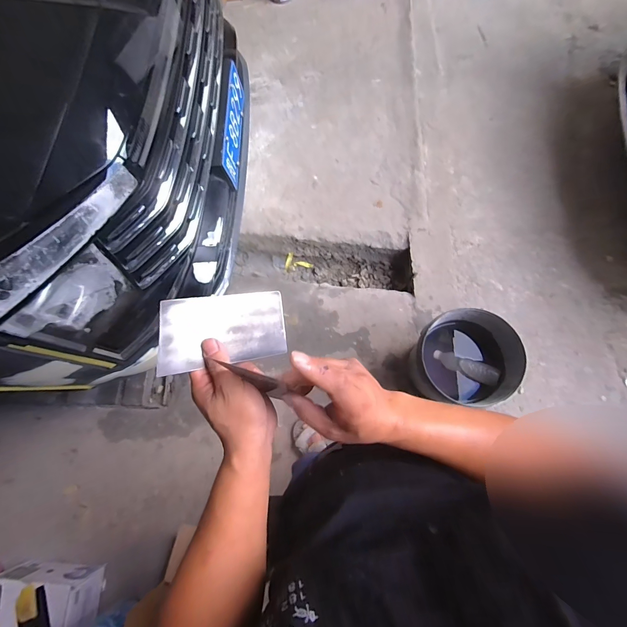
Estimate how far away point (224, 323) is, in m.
0.34
